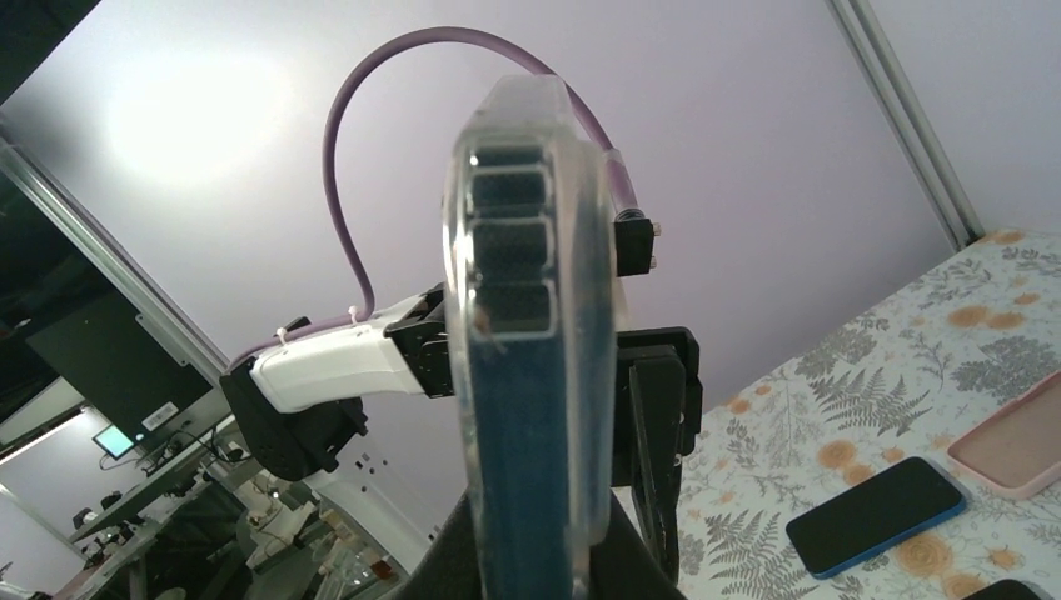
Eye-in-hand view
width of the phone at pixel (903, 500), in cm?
6.7 cm

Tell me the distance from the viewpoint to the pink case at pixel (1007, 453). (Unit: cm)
46.7 cm

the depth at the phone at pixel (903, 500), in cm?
48.6 cm

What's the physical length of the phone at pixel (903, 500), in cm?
14.7 cm

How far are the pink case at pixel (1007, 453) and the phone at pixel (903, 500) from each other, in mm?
94 mm

